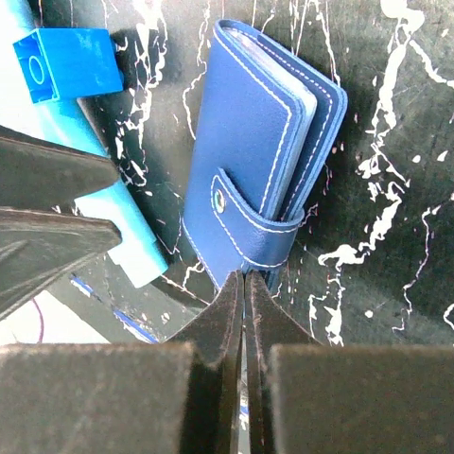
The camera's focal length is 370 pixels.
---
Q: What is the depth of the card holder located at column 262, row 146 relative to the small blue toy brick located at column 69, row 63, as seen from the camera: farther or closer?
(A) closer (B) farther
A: A
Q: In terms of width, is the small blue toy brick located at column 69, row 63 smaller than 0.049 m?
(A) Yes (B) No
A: A
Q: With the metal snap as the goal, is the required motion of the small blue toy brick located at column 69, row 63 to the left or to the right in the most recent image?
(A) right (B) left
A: A
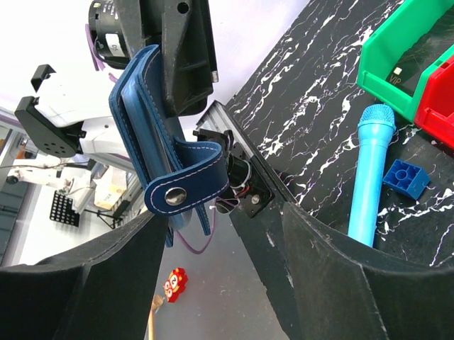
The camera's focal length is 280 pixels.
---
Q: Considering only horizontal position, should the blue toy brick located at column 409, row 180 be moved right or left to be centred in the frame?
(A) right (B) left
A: B
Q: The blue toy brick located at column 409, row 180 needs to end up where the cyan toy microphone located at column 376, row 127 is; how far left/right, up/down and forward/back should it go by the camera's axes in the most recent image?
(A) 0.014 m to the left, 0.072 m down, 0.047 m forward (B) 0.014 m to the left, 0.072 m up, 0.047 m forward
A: B
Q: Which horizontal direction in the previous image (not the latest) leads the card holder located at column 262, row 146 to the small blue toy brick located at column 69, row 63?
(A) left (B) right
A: A
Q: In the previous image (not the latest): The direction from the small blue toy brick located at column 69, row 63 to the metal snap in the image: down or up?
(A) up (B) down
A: B
